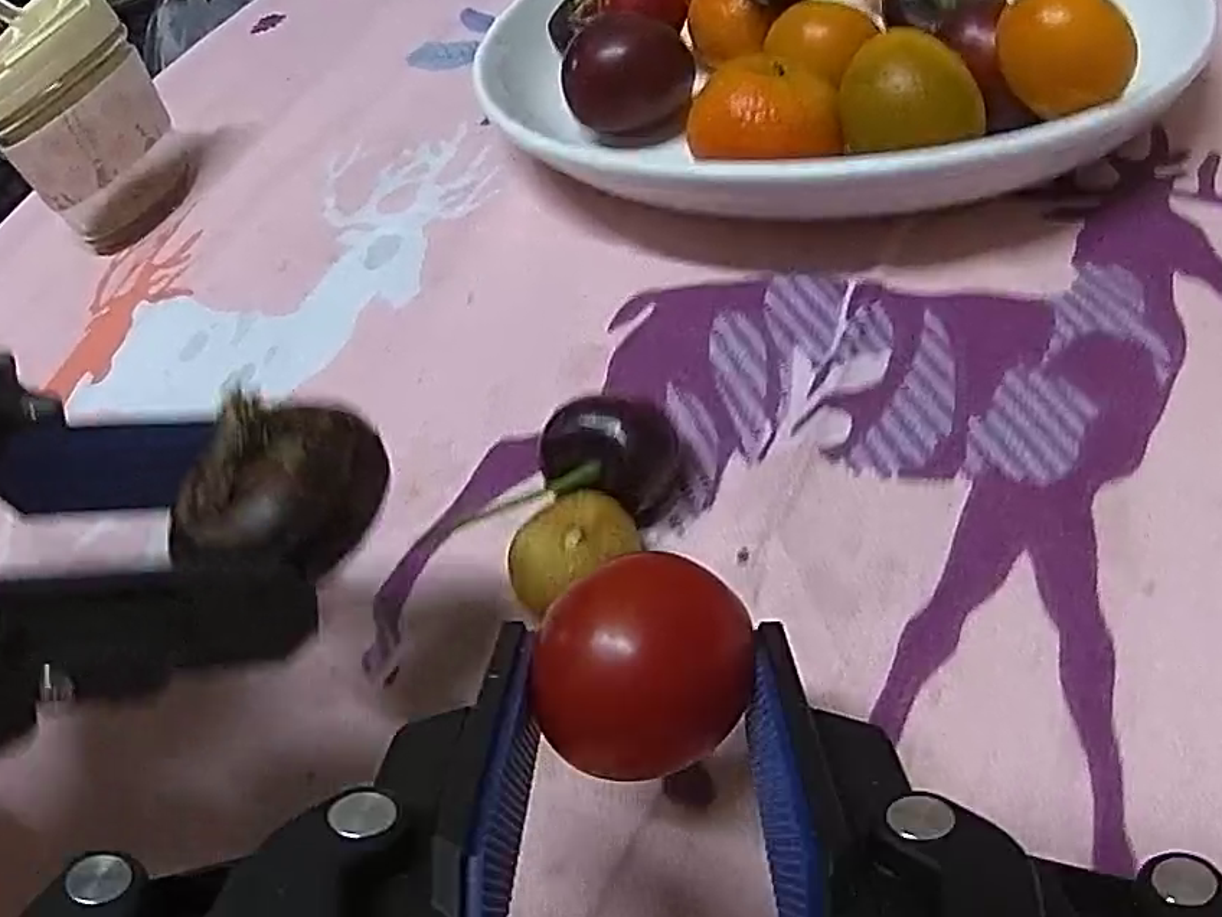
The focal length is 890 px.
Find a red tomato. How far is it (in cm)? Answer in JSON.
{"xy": [641, 656], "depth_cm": 10.5}
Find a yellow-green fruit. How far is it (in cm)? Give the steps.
Pixel: (578, 534)
Edges: (511, 582), (621, 508)
Size in the image = √((621 - 511)² + (582 - 508)²) = 133 px
Actual size ≈ 2.5 cm
Depth = focal length × actual size / size in the image = 890 × 2.5 / 133 = 16.7 cm
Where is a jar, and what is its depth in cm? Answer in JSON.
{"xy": [74, 110], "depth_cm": 31.2}
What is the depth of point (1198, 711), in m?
0.13
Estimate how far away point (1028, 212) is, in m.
0.22
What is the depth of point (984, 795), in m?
0.13
